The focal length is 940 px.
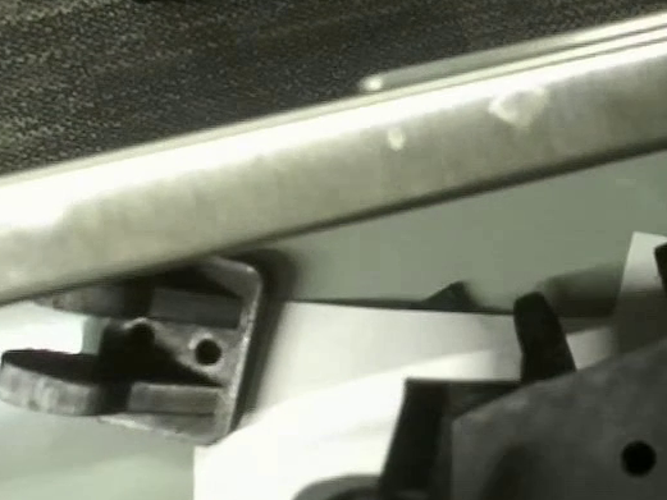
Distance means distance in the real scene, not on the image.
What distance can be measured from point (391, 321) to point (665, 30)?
9.6 cm

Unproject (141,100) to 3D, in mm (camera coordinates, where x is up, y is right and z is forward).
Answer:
(138, -172, 935)

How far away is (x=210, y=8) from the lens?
92.1cm

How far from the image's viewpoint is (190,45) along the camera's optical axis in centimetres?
92.6

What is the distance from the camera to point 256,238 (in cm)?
14.2

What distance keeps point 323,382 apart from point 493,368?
3.8 cm

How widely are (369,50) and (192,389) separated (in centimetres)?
73.9

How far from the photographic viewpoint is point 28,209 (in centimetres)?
14.4

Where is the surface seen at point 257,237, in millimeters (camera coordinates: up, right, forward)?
(2, -10, 142)

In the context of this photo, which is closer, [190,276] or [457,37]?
[190,276]

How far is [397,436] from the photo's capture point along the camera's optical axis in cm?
13.6

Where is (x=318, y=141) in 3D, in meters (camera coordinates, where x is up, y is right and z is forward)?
(0.016, -0.002, 0.140)

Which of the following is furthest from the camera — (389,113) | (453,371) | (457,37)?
(457,37)

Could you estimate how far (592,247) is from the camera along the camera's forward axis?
0.678ft

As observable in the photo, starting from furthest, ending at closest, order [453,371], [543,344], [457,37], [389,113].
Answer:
[457,37] > [453,371] > [543,344] > [389,113]

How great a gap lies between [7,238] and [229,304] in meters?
0.065

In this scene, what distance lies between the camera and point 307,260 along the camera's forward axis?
21.3cm

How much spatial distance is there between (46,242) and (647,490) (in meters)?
0.103

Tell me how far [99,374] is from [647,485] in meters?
0.111

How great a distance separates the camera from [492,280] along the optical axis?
0.685ft

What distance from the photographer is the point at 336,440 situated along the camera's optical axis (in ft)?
0.697

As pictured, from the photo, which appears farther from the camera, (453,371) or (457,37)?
(457,37)

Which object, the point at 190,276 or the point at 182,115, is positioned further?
the point at 182,115
